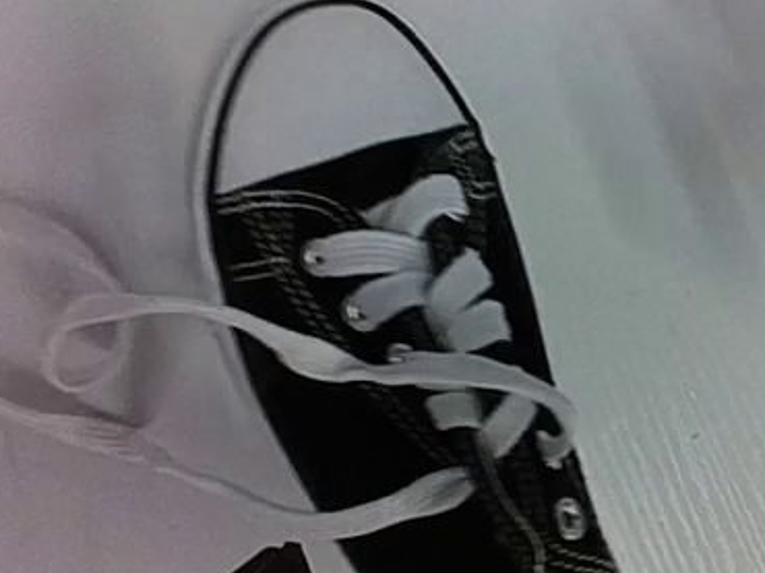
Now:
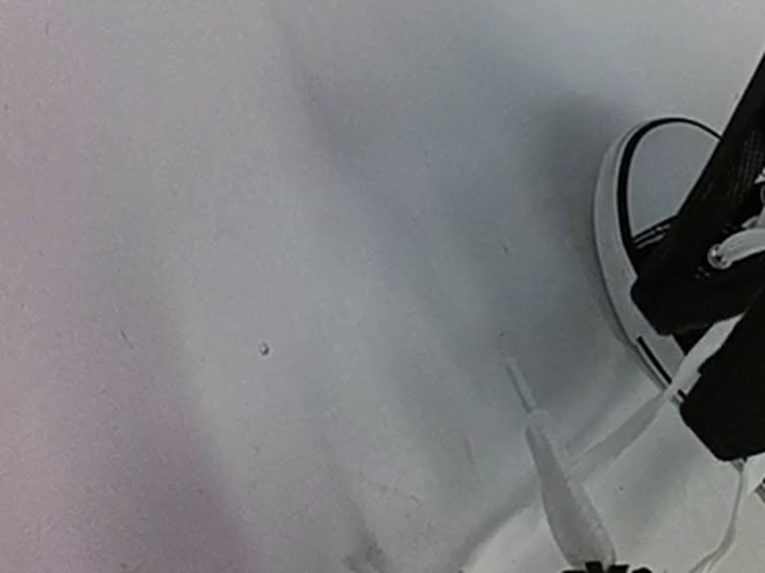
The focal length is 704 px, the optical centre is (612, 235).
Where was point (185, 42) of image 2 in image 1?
out of view
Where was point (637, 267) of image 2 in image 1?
[214, 242]
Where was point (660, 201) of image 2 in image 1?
[263, 144]
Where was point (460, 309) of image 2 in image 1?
[25, 246]
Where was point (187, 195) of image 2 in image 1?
out of view
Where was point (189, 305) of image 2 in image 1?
out of view
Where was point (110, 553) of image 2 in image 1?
out of view
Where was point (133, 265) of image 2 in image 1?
out of view
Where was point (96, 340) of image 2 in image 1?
out of view
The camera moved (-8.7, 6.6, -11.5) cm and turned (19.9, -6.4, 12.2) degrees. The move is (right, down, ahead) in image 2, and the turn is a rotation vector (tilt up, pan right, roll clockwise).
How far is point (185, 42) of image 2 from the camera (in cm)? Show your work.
In image 1: out of view, so can't triangulate
Depth ~ 32.7 cm
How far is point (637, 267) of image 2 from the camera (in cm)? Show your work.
In image 1: (214, 242)
Lens distortion: too large to triangulate
Depth ~ 27.5 cm
